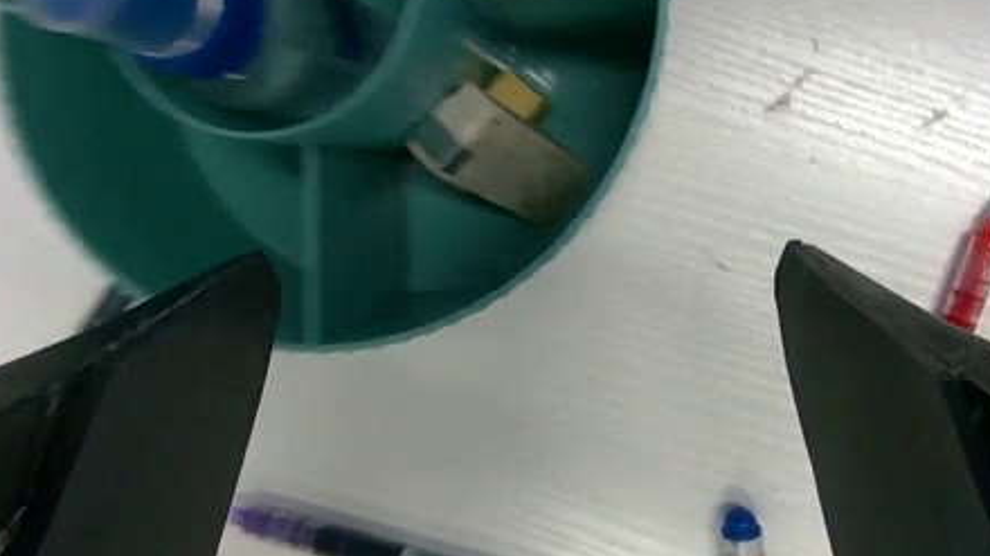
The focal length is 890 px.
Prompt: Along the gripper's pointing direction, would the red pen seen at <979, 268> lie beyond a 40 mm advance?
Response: Yes.

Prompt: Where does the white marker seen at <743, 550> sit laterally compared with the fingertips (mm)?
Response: 59 mm to the right.

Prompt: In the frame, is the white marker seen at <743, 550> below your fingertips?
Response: Yes.

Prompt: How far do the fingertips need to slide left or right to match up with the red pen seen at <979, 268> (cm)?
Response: 12.5 cm to the right.

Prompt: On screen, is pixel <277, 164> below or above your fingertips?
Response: Above.

